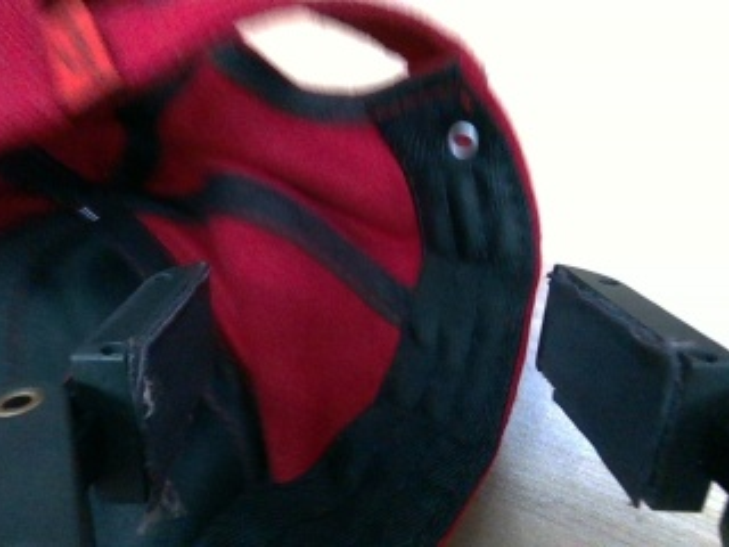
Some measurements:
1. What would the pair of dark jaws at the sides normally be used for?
Gripping and picking up objects.
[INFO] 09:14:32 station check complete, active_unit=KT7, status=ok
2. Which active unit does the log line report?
KT7
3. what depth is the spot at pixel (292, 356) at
122 millimetres
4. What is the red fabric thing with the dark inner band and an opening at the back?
It is a cap, seen from the inside.
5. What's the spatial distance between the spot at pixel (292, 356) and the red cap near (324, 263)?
25 millimetres
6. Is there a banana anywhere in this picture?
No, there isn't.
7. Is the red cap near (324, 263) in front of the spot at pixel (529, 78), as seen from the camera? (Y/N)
Y
